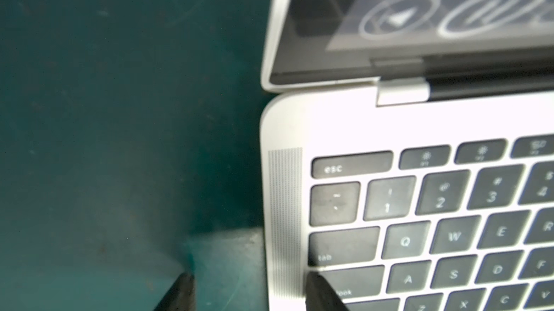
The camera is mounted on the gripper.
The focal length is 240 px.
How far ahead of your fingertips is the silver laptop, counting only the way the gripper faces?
0.3 inches.
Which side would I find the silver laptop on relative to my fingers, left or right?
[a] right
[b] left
[a] right
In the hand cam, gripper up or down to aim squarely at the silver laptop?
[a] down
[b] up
[b] up
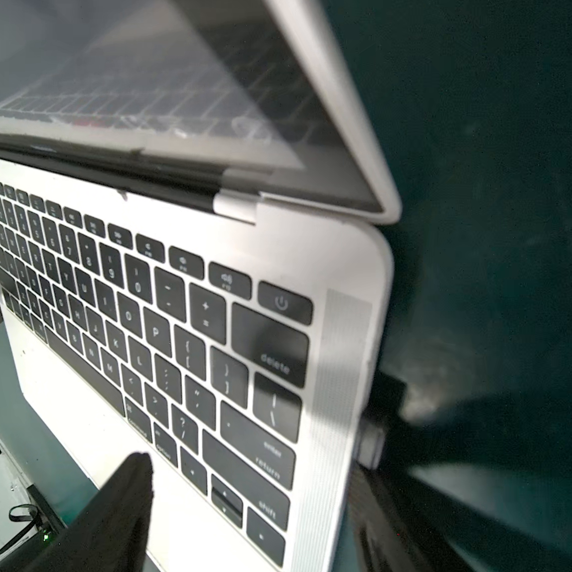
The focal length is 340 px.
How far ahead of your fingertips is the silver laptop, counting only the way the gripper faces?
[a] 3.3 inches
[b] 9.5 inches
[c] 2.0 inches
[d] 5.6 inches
[c] 2.0 inches
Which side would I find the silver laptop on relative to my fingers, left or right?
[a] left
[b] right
[a] left
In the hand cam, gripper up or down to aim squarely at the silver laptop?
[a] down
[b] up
[b] up
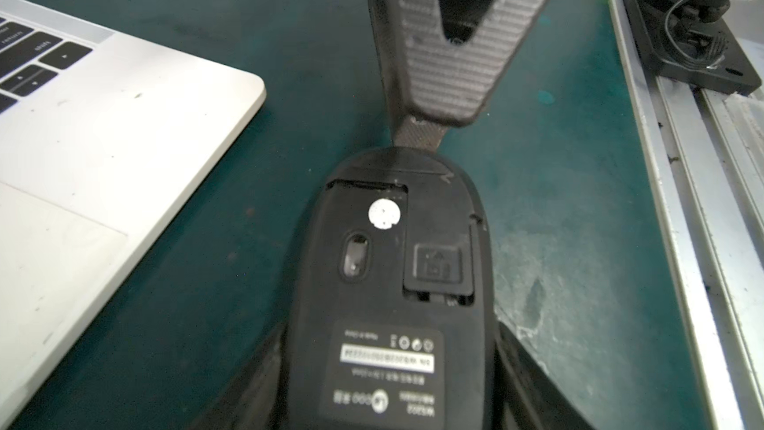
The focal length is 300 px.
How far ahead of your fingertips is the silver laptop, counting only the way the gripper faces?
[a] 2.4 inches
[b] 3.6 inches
[a] 2.4 inches
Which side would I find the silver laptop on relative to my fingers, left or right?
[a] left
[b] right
[a] left
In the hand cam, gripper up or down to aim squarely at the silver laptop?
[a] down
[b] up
[b] up
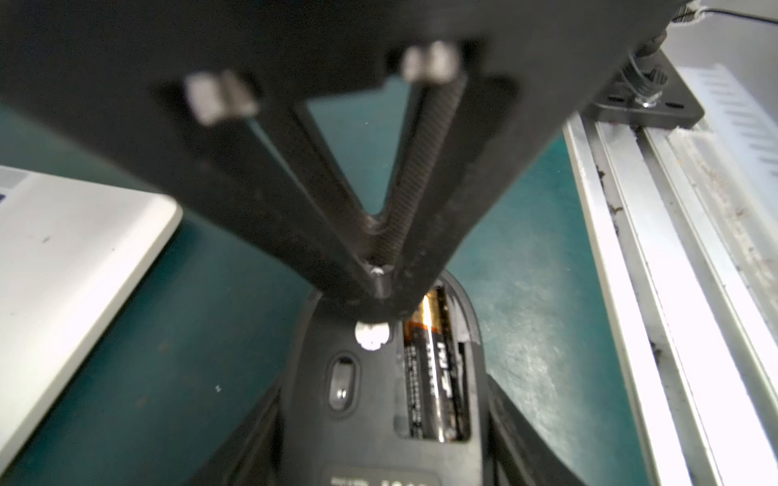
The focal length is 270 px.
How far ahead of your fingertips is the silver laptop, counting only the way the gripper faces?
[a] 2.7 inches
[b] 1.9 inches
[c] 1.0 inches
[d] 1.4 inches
[b] 1.9 inches
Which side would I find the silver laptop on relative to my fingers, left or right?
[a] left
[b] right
[a] left
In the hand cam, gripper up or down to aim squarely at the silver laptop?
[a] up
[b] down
[a] up
